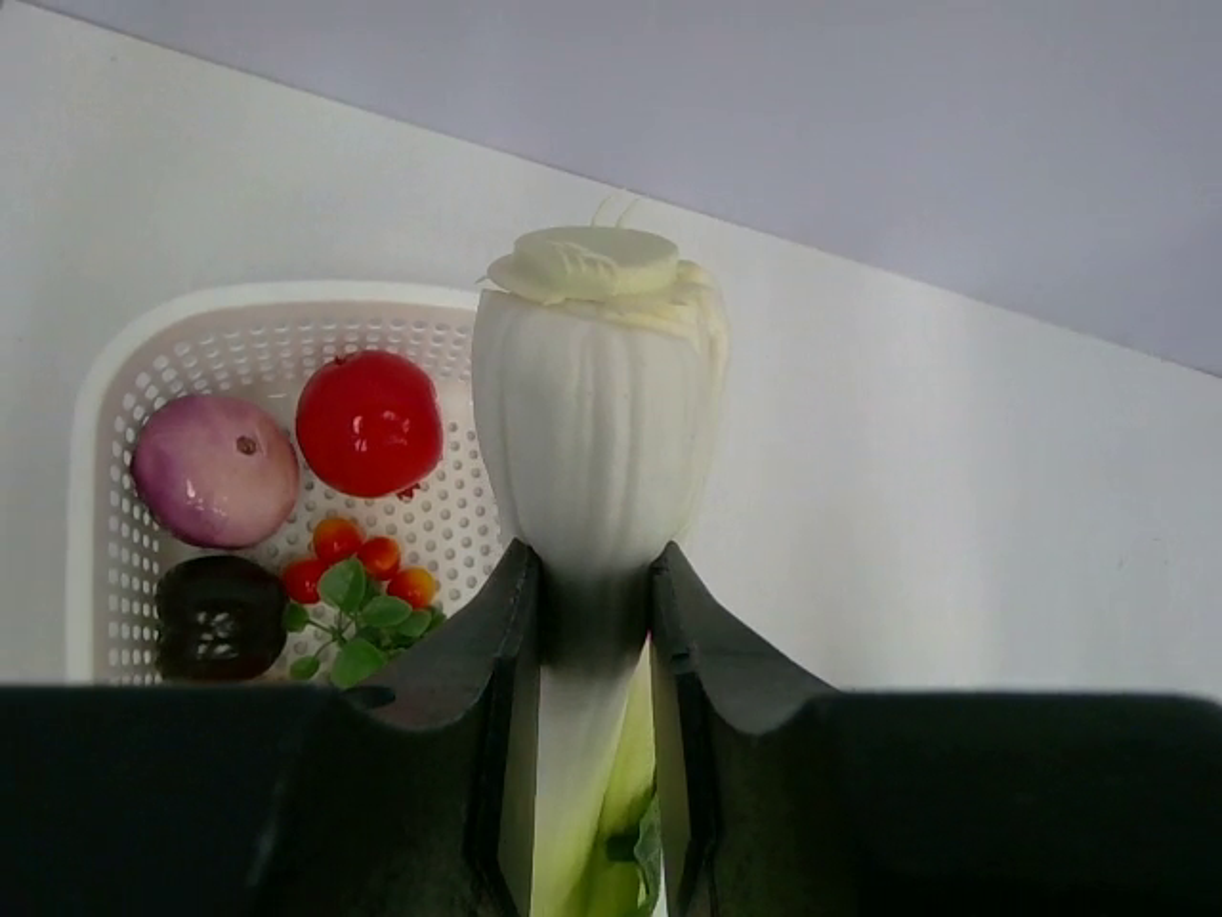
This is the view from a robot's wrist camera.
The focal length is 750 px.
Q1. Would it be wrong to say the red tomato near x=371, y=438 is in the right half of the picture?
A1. yes

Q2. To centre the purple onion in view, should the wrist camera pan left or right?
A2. left

